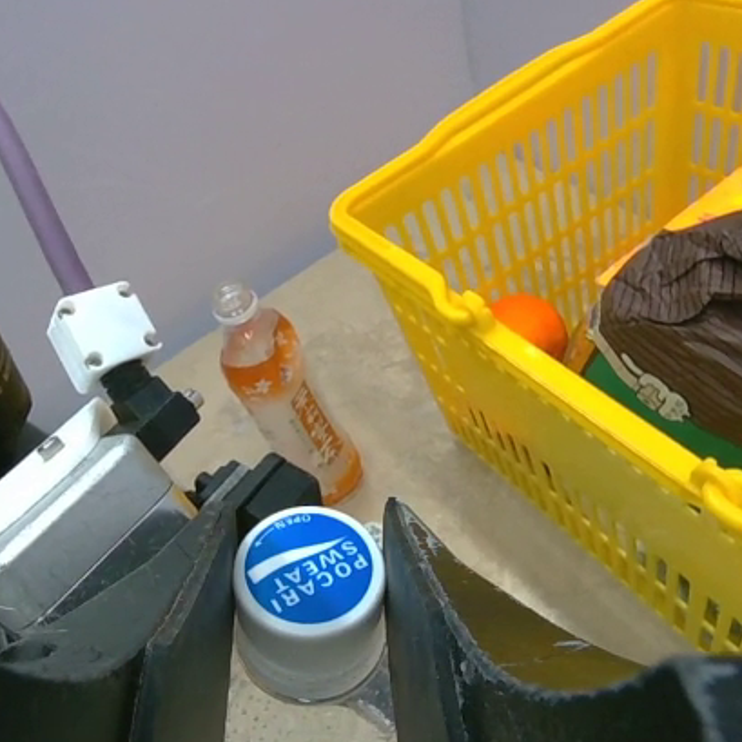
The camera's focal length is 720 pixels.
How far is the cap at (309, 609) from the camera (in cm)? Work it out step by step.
Physical size ~ 3.6 cm
Edge pixels: (309, 507), (309, 701)
Size in pixels = 701 - 507 = 194 px
Distance = focal length * physical size / size in pixels = 720 * 3.6 / 194 = 13.4 cm
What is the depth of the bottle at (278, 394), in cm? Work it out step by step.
Physical size ~ 4.7 cm
Edge pixels: (250, 409), (308, 380)
Size in pixels = sqrt((308 - 250)**2 + (409 - 380)**2) = 65 px
Distance = focal length * physical size / size in pixels = 720 * 4.7 / 65 = 52.1 cm
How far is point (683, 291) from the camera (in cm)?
32.1
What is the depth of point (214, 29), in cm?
65.6
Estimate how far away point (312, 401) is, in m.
0.529
